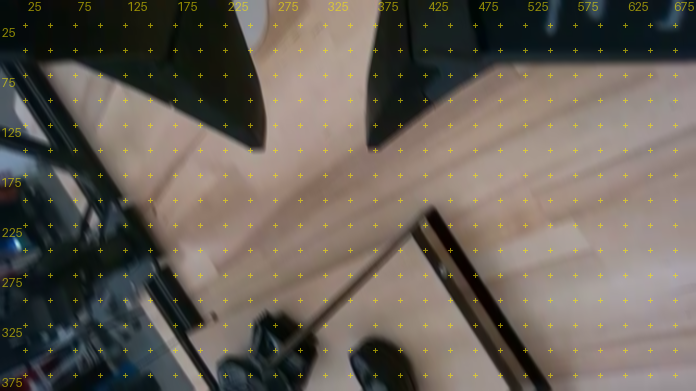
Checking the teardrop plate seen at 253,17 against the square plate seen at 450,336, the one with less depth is the square plate.
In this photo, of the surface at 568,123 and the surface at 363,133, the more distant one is the surface at 363,133.
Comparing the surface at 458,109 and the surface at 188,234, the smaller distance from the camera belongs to the surface at 458,109.
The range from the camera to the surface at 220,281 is 0.476 meters.
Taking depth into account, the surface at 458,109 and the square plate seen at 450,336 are 0.159 meters apart.
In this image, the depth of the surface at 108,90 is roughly 0.462 meters.
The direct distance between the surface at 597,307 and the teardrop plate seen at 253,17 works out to 0.338 meters.
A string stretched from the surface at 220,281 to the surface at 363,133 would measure 0.317 meters.
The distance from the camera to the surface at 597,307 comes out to 0.233 meters.
